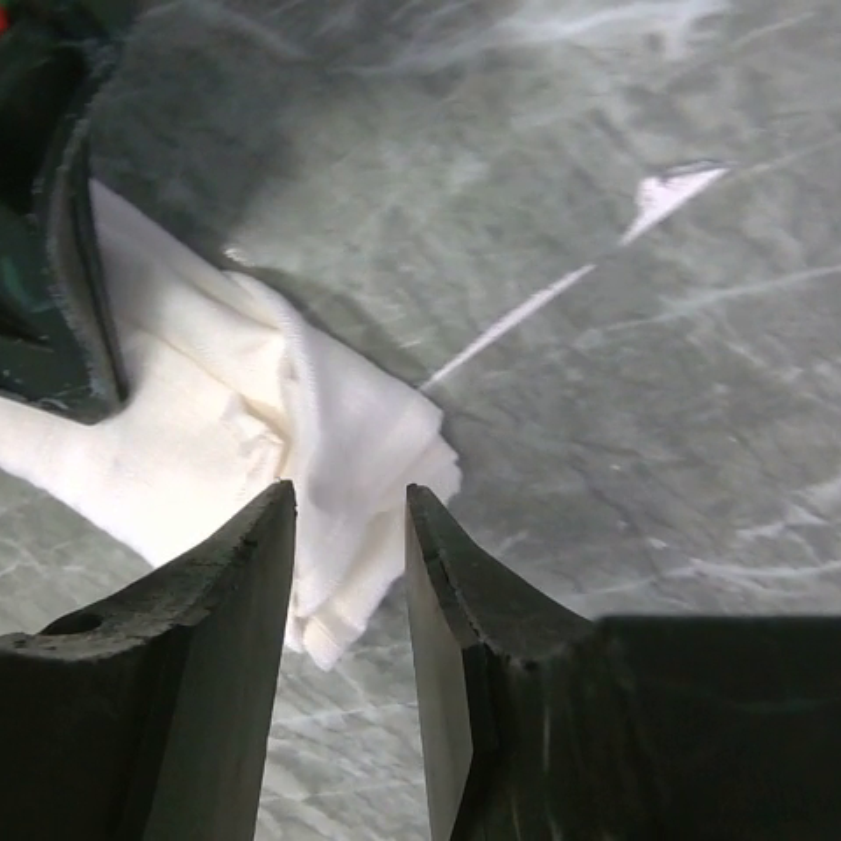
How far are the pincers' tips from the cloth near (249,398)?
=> 0.057 m
